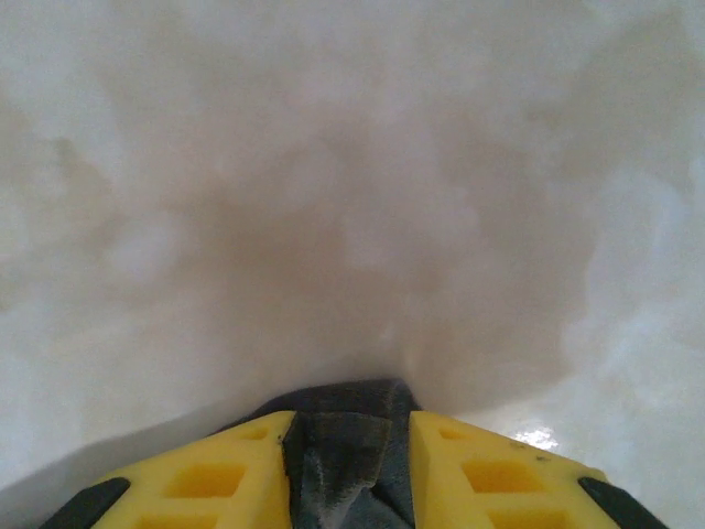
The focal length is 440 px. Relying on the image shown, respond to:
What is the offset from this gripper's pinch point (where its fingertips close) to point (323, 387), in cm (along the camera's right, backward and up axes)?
(-0.7, -0.3, 0.9)

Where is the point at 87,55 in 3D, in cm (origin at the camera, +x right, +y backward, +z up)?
(-5.1, -8.2, 4.1)

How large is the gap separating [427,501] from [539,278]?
51mm

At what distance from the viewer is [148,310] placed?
0.302ft

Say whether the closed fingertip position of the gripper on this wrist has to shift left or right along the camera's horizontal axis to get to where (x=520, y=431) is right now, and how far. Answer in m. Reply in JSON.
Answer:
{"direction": "right", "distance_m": 0.038}

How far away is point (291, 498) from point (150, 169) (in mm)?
70

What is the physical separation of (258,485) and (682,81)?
10.9cm

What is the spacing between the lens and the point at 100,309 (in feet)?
0.300

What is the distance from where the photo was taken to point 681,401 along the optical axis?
0.100m

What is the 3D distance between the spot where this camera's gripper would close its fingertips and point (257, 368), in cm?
2.6

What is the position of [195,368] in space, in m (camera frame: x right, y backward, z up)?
(-0.034, -0.095, -0.022)

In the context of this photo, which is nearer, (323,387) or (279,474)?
(279,474)

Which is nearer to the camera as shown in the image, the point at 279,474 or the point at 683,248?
the point at 279,474

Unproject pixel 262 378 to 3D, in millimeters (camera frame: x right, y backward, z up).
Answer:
(-20, -96, -24)

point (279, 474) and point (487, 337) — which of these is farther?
point (487, 337)

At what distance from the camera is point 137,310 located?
92mm

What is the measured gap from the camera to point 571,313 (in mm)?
95

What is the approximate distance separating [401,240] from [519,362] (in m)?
0.039

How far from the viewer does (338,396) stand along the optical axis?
9.5cm

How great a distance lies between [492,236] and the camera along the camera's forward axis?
0.300ft

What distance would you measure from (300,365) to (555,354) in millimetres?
57

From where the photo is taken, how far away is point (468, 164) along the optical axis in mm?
88

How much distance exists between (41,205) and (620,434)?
13.8 centimetres

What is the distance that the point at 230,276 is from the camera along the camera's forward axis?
0.299ft
